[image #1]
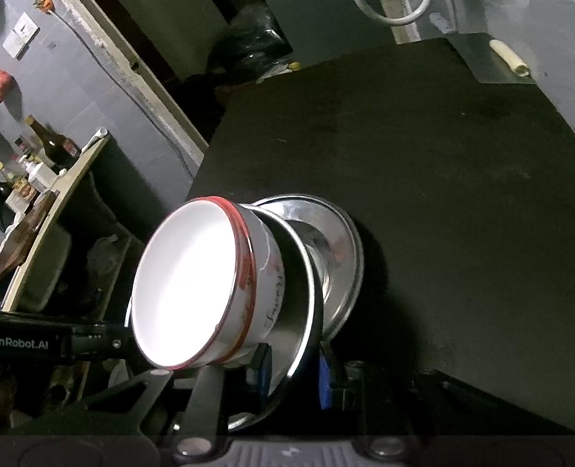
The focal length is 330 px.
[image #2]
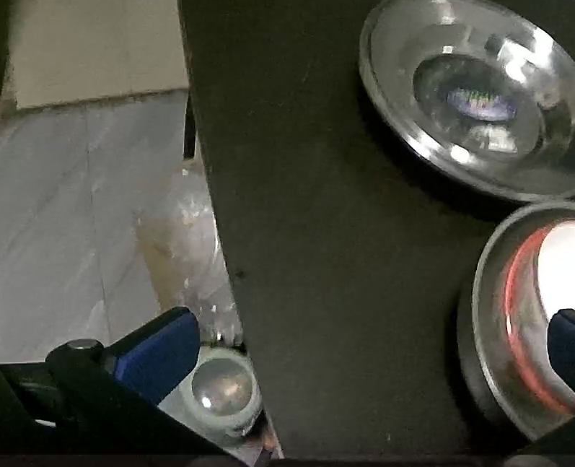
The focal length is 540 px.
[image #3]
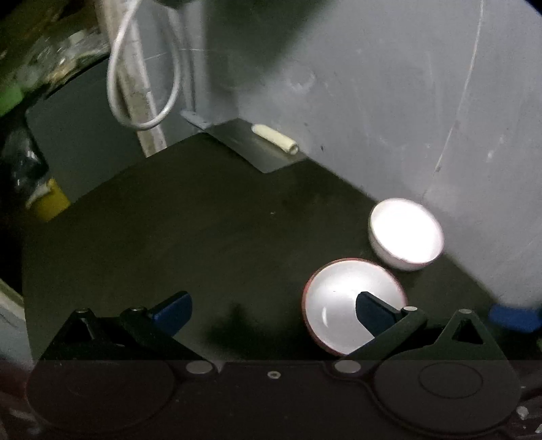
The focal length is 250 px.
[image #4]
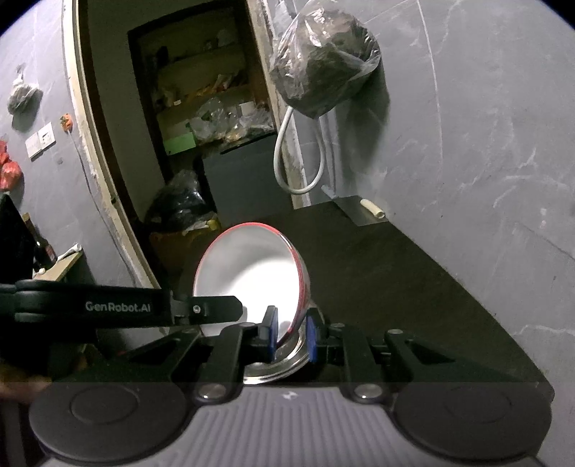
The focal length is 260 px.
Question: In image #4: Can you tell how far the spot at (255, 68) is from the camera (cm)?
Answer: I'd estimate 174.2 centimeters.

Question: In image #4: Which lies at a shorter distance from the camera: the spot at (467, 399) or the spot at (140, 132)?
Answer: I'd say the spot at (467, 399).

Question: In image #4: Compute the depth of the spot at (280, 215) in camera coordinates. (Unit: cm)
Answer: Close to 74.5 centimeters.

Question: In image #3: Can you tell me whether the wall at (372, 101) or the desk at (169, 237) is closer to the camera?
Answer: The wall, it seems.

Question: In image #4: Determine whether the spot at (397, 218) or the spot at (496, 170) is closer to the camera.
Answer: That's the spot at (496, 170).

